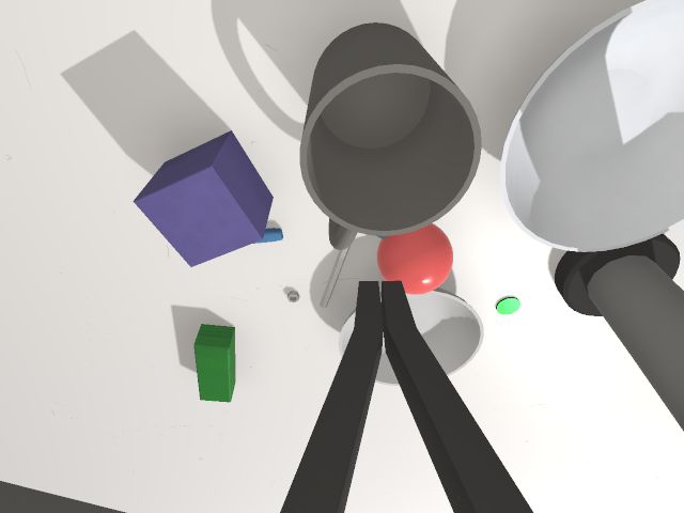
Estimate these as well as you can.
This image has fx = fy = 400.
**Question:** Which of the surface at column 535, row 502 and the ball seen at column 416, row 259 is the camera farther from?
(a) the surface at column 535, row 502 (b) the ball seen at column 416, row 259
**Answer:** (a)

**Question:** Judge whether the block seen at column 207, row 200 lies more than 4.2 inches away from the camera.
(a) No (b) Yes
**Answer:** (b)

**Question:** What's the depth of the coin seen at column 508, row 306 in this frame?
(a) 3.5 inches (b) 9.1 inches (c) 14.6 inches (d) 5.7 inches
**Answer:** (c)

**Question:** Measured from the camera, is the nut seen at column 293, row 298 farther than the mug seen at column 385, row 136?
(a) Yes (b) No
**Answer:** (a)

**Question:** Does the surface at column 400, row 195 appear deeper in the image than the bowl seen at column 603, row 136?
(a) Yes (b) No
**Answer:** (b)

**Question:** Tell me the distance between the camera and the surface at column 305, row 88.
(a) 21.6 inches (b) 10.0 inches
**Answer:** (b)

**Question:** Which one is more distant from the lens: the surface at column 461, row 16 or the surface at column 382, row 482?
(a) the surface at column 461, row 16 (b) the surface at column 382, row 482
**Answer:** (b)

**Question:** What is the depth value of the surface at column 569, row 155?
(a) 4.9 inches (b) 11.0 inches (c) 16.5 inches (d) 7.3 inches
**Answer:** (b)

